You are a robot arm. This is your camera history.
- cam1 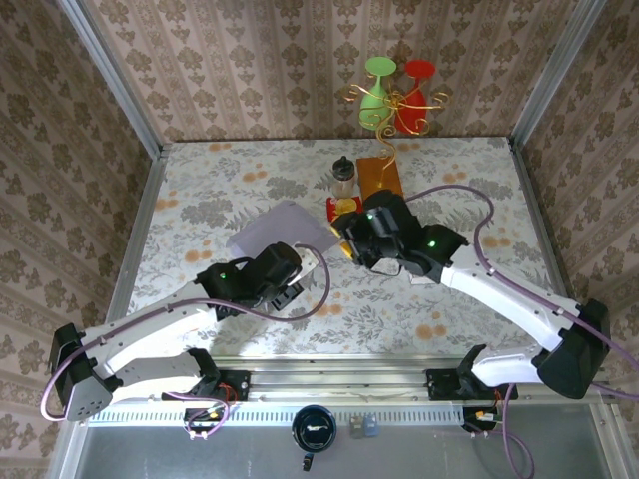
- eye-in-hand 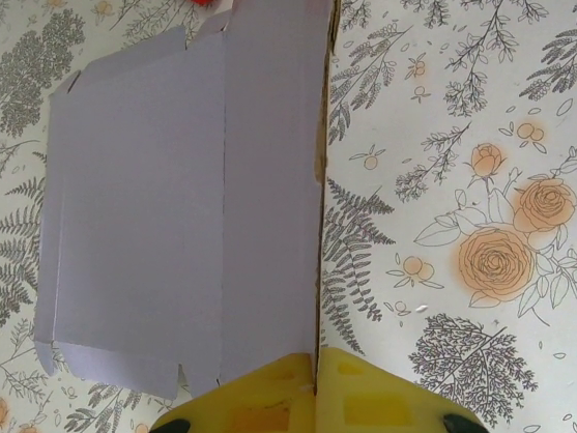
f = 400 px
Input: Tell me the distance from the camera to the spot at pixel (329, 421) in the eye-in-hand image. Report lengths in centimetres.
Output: ~6.2 cm
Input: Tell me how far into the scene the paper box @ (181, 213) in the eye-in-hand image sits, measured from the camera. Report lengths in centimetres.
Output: ~25.6 cm
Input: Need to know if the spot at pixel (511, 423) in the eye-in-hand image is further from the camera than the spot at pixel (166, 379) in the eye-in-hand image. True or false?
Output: false
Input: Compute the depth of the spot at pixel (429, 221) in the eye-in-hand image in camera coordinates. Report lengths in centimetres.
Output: ~22.9 cm
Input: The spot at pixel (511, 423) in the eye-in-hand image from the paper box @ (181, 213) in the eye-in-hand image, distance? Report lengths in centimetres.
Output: ~22.0 cm
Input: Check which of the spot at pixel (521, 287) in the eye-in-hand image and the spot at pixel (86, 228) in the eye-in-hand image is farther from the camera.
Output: the spot at pixel (86, 228) in the eye-in-hand image
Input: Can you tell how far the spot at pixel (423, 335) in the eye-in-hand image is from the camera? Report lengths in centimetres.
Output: ~22.2 cm
